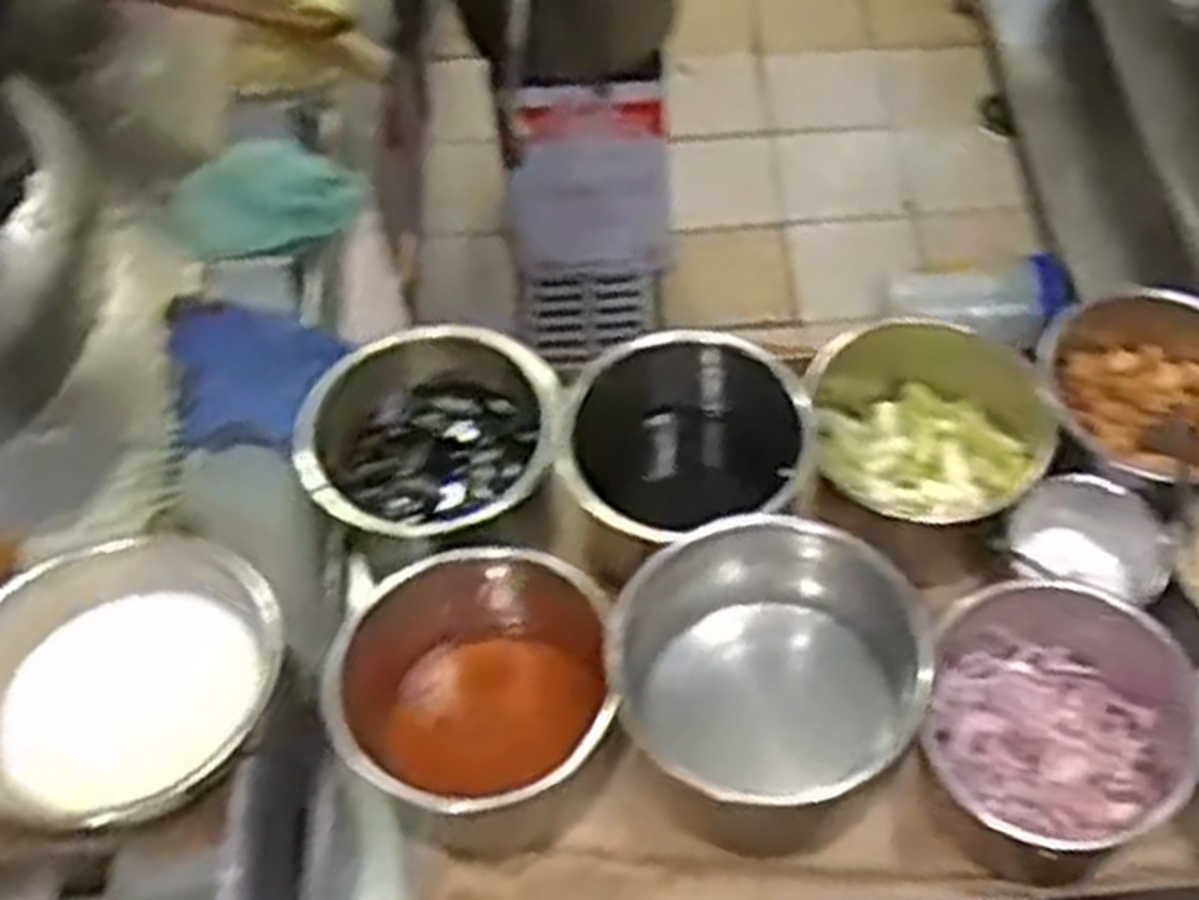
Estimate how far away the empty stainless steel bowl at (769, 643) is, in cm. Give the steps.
Edge pixels: (606, 661), (933, 661)
Real size ≈ 18.9 cm
Apparent size = 933 − 606 = 327 px
Focal length ≈ 1410 px
Depth = focal length × real size / apparent size = 1410 × 18.9 / 327 = 81.5 cm
